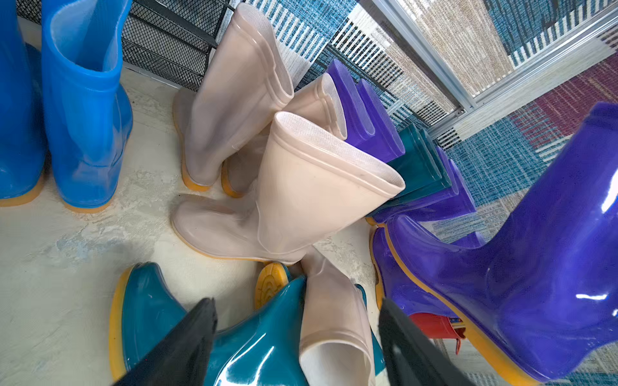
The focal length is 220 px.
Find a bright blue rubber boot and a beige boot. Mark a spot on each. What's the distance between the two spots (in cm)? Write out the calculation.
Bright blue rubber boot: pixel (88, 114), depth ≈ 15.3 cm
Beige boot: pixel (245, 89), depth ≈ 30.2 cm
Gap across the image ≈ 11.0 cm
Depth gap = 30.2 − 15.3 = 14.9 cm
Straight-line distance = √(gap across the image² + depth gap²) = √(11.0² + 14.9²) = 18.5 cm
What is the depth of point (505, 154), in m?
0.674
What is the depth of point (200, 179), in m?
0.387
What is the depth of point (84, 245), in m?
0.292
